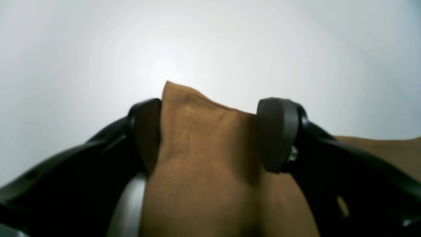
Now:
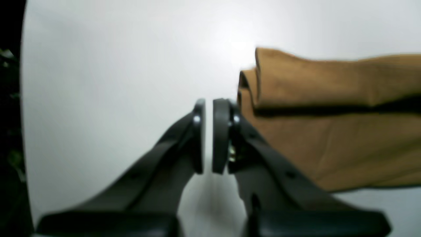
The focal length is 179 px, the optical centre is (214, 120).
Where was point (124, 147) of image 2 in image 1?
out of view
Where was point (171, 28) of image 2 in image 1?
out of view
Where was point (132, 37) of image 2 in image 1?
out of view
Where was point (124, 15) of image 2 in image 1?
out of view
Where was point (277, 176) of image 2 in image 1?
on the gripper
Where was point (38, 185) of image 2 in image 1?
out of view
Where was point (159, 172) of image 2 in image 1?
on the gripper
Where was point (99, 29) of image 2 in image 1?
out of view
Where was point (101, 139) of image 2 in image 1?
out of view
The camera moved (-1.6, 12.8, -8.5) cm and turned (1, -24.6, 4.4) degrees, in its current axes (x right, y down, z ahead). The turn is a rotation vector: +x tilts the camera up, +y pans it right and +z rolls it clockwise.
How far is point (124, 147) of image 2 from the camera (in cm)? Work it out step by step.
Same point in image 1: out of view, so can't triangulate
Depth ~ 20.3 cm
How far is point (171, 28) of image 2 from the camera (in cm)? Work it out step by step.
Same point in image 1: out of view, so can't triangulate
Depth ~ 20.0 cm
